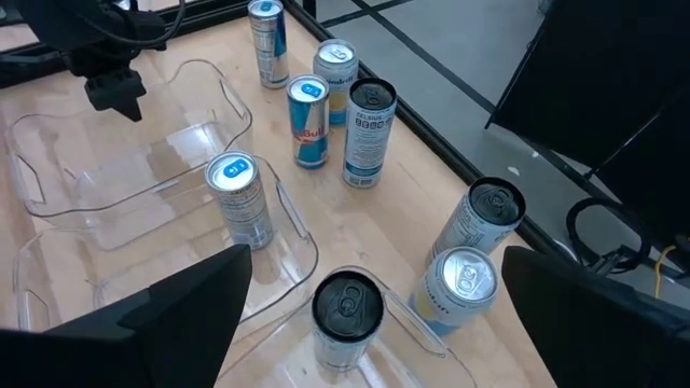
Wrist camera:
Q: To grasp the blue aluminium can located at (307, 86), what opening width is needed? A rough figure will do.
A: Looks like 5 cm.
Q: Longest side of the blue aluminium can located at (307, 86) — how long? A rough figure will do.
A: Somewhere around 14 cm.
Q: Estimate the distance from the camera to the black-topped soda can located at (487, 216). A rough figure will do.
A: Looks like 32 cm.
